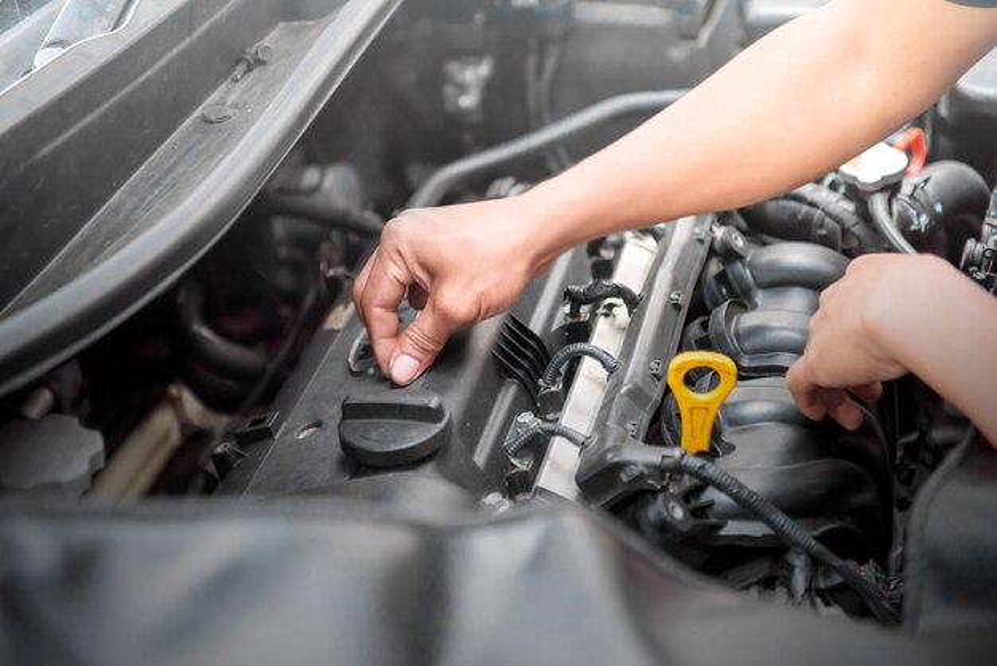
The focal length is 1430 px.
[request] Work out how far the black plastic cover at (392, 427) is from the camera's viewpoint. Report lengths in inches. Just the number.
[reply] 32.3
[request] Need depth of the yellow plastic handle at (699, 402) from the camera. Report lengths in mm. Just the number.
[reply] 832
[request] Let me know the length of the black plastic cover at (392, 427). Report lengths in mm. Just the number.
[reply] 63
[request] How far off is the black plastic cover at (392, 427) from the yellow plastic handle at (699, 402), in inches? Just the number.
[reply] 7.0
